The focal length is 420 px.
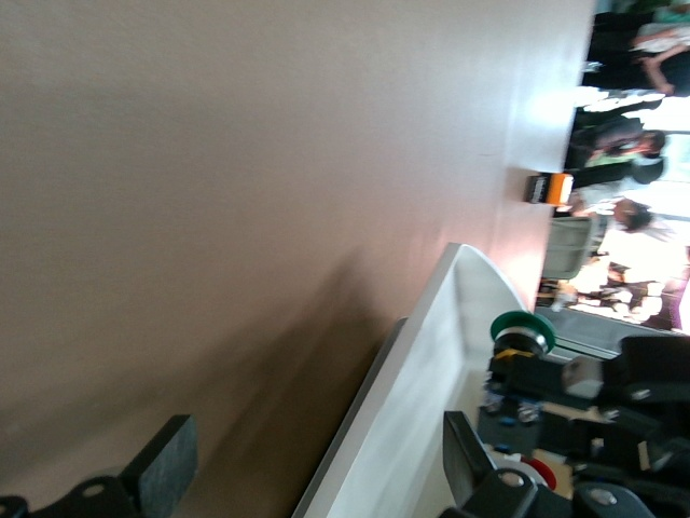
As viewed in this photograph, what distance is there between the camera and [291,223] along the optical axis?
0.281 meters

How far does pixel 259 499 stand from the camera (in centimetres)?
31.5

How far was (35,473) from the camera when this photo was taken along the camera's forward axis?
175 mm

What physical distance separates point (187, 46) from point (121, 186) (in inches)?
2.84

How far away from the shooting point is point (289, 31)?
24.4 cm

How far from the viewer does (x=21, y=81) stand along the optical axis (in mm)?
144

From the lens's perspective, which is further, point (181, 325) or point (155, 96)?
point (181, 325)

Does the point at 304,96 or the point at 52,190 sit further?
the point at 304,96

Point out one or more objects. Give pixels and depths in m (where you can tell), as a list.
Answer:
- button [523,331]
- drawer wall [431,368]: 0.355 m

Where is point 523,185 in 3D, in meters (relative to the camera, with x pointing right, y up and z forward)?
(0.390, 0.175, 0.928)

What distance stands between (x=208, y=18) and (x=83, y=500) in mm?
201

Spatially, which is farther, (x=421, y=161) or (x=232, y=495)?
(x=421, y=161)

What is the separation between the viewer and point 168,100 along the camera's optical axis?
191 millimetres

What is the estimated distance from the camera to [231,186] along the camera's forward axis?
0.232 m

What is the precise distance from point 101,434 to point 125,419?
0.038 ft

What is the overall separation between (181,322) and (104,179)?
8.3 cm

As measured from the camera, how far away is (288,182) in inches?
10.65

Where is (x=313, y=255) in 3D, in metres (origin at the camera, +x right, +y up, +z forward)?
(-0.026, 0.006, 0.309)
